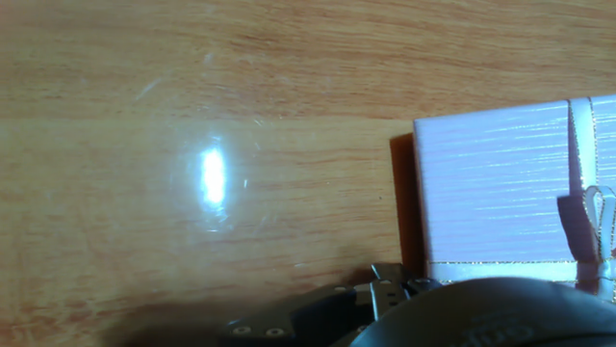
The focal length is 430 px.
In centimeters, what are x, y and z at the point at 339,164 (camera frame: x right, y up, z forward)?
(1.4, 0.6, 23.7)

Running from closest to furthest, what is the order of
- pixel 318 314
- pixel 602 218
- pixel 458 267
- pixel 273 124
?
pixel 318 314
pixel 602 218
pixel 458 267
pixel 273 124

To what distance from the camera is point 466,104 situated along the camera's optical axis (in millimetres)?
265

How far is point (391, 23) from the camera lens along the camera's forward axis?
10.16 inches

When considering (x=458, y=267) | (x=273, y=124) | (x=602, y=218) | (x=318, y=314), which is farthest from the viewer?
(x=273, y=124)

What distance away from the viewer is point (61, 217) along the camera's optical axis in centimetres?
19.6

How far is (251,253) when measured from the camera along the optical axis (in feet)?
0.71

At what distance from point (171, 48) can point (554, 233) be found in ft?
0.67

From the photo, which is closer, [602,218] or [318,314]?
[318,314]

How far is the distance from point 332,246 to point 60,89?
15.2cm

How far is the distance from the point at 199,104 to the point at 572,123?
17.8 cm

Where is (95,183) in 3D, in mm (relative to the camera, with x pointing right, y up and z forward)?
(-101, -4, 202)

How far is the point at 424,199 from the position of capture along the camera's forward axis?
215 mm

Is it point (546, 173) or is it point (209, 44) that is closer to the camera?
point (546, 173)

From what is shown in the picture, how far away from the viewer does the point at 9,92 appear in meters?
0.20

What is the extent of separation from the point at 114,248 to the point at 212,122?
0.07 meters

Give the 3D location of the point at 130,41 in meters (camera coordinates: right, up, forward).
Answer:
(-0.091, 0.066, 0.216)

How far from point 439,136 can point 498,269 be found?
6.8 centimetres

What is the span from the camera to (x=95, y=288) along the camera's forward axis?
196mm

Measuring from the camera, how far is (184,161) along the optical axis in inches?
8.45

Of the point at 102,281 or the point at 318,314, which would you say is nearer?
the point at 318,314

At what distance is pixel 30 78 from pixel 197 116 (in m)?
0.08

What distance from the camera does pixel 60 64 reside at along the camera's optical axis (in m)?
0.20
